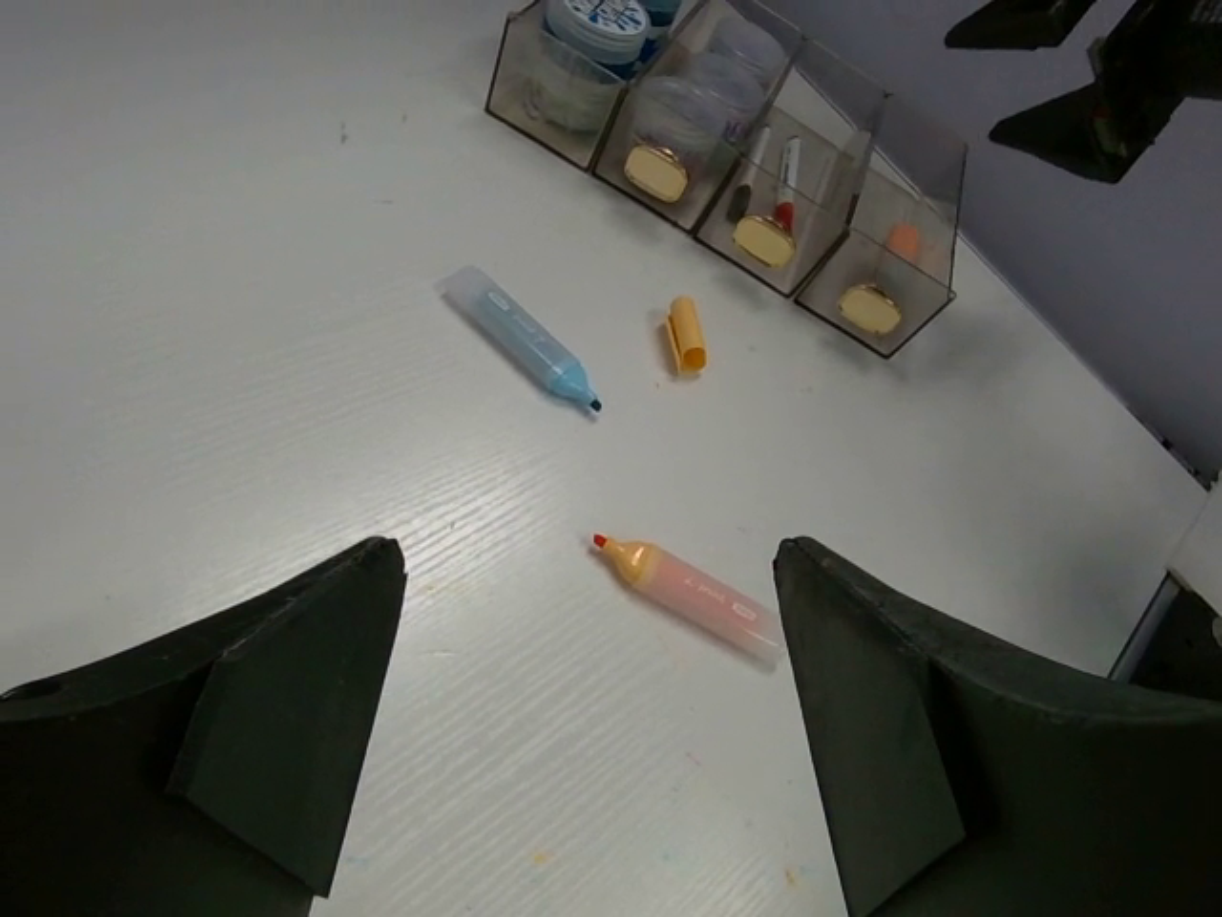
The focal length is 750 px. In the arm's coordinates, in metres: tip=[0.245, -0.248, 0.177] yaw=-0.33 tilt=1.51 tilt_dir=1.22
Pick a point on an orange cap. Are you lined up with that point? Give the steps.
Orange cap: at (684, 333)
Where the gripper would land if it went straight down: (440, 756)
Offset right in the image ≈ 0.101 m
Offset up in the image ≈ 0.231 m
Image right, in the arm's axes = (cos(yaw), sin(yaw)) = (cos(-0.33), sin(-0.33)) = (0.946, -0.324)
Image up, in the arm's axes = (-sin(yaw), cos(yaw)) = (0.324, 0.946)
Move = offset right * image right + offset up * image up = 0.101 * (0.946, -0.324) + 0.231 * (0.324, 0.946) = (0.170, 0.186) m
Goal = tip + move = (0.245, -0.248) + (0.170, 0.186) = (0.415, -0.062) m
Distance to move = sqrt(0.170^2 + 0.186^2) = 0.252 m
Lined up (within 0.02 m)? 0.252 >= 0.02, so no
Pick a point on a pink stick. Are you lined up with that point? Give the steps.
Pink stick: at (688, 589)
Where the gripper would land if it went straight down: (440, 756)
Offset right in the image ≈ 0.100 m
Offset up in the image ≈ 0.080 m
Image right, in the arm's axes = (cos(yaw), sin(yaw)) = (cos(-0.33), sin(-0.33)) = (0.946, -0.324)
Image up, in the arm's axes = (-sin(yaw), cos(yaw)) = (0.324, 0.946)
Move = offset right * image right + offset up * image up = 0.100 * (0.946, -0.324) + 0.080 * (0.324, 0.946) = (0.121, 0.043) m
Goal = tip + move = (0.245, -0.248) + (0.121, 0.043) = (0.366, -0.205) m
Distance to move = sqrt(0.121^2 + 0.043^2) = 0.128 m
Lined up (within 0.02 m)? 0.128 >= 0.02, so no
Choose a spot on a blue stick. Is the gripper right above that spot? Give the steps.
Blue stick: at (526, 341)
Where the gripper would land if it went straight down: (440, 756)
Offset right in the image ≈ 0.013 m
Offset up in the image ≈ 0.198 m
Image right, in the arm's axes = (cos(yaw), sin(yaw)) = (cos(-0.33), sin(-0.33)) = (0.946, -0.324)
Image up, in the arm's axes = (-sin(yaw), cos(yaw)) = (0.324, 0.946)
Move = offset right * image right + offset up * image up = 0.013 * (0.946, -0.324) + 0.198 * (0.324, 0.946) = (0.076, 0.183) m
Goal = tip + move = (0.245, -0.248) + (0.076, 0.183) = (0.321, -0.065) m
Distance to move = sqrt(0.076^2 + 0.183^2) = 0.198 m
Lined up (within 0.02 m)? 0.198 >= 0.02, so no
